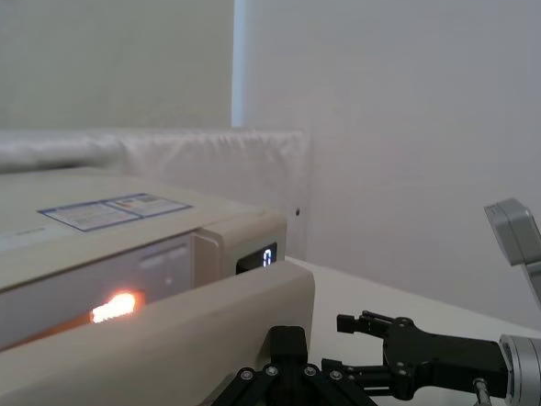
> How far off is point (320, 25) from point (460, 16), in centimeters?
29 cm.
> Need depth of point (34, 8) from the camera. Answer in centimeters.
50 cm.
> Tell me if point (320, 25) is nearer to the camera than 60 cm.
No.
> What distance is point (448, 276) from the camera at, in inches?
31 in.
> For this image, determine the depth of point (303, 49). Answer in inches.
34 in.
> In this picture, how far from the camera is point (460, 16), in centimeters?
70 cm.
